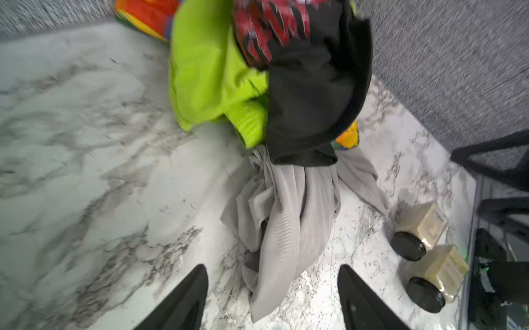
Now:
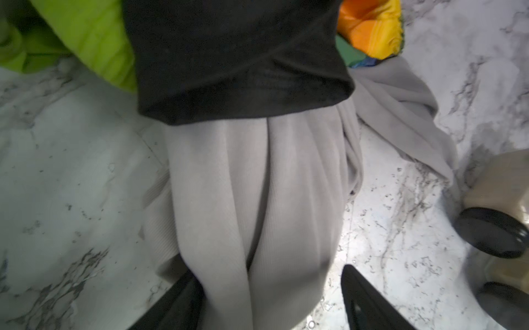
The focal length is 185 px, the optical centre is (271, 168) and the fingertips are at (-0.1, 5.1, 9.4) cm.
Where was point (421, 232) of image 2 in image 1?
[372, 245]
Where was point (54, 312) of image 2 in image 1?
[170, 260]
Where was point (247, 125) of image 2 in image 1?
[298, 168]
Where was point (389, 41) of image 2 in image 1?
[352, 140]
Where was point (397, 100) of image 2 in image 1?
[356, 169]
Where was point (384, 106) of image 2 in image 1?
[350, 171]
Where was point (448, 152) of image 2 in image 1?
[384, 200]
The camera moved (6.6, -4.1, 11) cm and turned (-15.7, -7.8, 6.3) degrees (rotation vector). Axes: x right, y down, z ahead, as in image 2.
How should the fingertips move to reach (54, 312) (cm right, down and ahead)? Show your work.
Same point in image 1: (170, 260)
Lens distortion: small
Corrected for the turn = (170, 260) rotated by (15.7, 7.8, -6.3) degrees = (214, 207)
Parallax in x = 214 - 54 = 160 px
Pixels from centre = 214 - 271 = -57 px
Depth = (focal length × move right - pixels from centre × move ahead) / parallax = (185 × 6.6 - (-57) × 11) / 160 = (1221 - (-627)) / 160 = 1848 / 160 = 11.6 cm
Right of the camera ≈ -13.7 cm
Down from the camera ≈ 8.4 cm
Offset = (right, down, depth) - fingertips = (-13.7, 8.4, 11.6) - (-0.1, 5.1, 9.4) = (-13.6, 3.3, 2.2) cm
Is that point where the fingertips would close? no
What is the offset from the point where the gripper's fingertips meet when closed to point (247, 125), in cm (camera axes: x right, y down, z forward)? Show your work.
Same point in image 1: (298, 168)
Lens distortion: small
Corrected for the turn = (298, 168) rotated by (15.7, 7.8, -6.3) degrees = (323, 110)
Parallax in x = 323 - 247 = 76 px
Pixels from centre = 323 - 271 = 52 px
Depth = (focal length × move right - pixels from centre × move ahead) / parallax = (185 × 6.6 - 52 × 11) / 76 = (1221 - 572) / 76 = 649 / 76 = 8.5 cm
Right of the camera = (x - centre x) × depth / focal length = (247 - 271) × 8.5 / 185 = -1.1 cm
Down from the camera = (y - centre y) × depth / focal length = (125 - 168) × 8.5 / 185 = -2.0 cm
Offset = (right, down, depth) - fingertips = (-1.1, -2.0, 8.5) - (-0.1, 5.1, 9.4) = (-1.0, -7.1, -0.9) cm
Is that point where the fingertips would close? no
